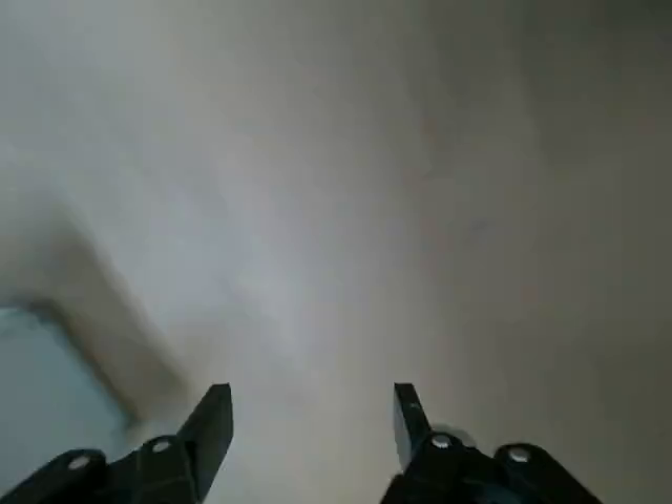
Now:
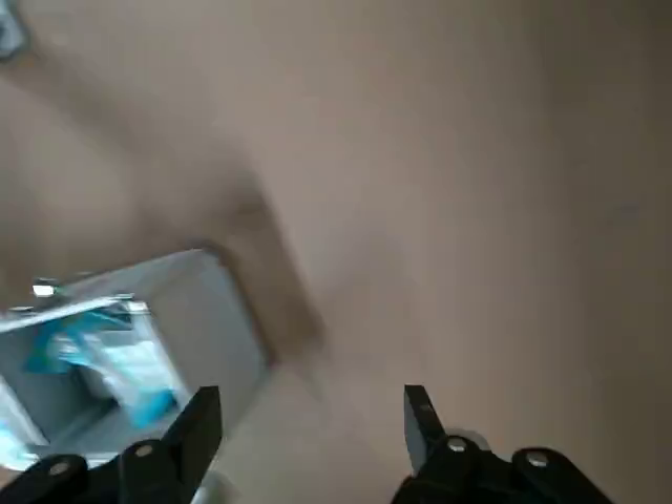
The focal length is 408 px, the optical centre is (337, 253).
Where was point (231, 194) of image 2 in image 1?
[49, 240]
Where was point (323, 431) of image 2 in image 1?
hidden
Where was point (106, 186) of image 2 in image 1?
out of view
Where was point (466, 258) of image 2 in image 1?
[324, 296]
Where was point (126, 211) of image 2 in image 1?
out of view
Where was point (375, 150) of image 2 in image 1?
[203, 182]
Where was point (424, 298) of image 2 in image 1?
[287, 341]
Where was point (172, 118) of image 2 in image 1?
out of view
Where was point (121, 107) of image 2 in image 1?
out of view
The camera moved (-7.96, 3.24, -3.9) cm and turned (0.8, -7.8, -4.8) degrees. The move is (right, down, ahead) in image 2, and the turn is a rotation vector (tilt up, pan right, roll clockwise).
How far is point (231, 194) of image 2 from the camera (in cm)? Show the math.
In image 1: (49, 240)
Lens distortion: small
Without the rotation = (49, 240) rotated by (-0.8, 7.8, 4.8) degrees = (127, 227)
Shift in x = 127 − 231 = -104 px
Pixels from centre = 127 − 337 = -210 px
Depth = (focal length × move right − pixels from centre × move ahead) / shift = (408 × (-7.96) − (-210) × (-3.9)) / (-104) = (-3247.68 − 819) / (-104) = -4066.68 / (-104) = 39.1 cm
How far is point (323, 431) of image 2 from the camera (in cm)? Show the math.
In image 1: hidden, so can't triangulate
Depth by eye ≈ 45.8 cm
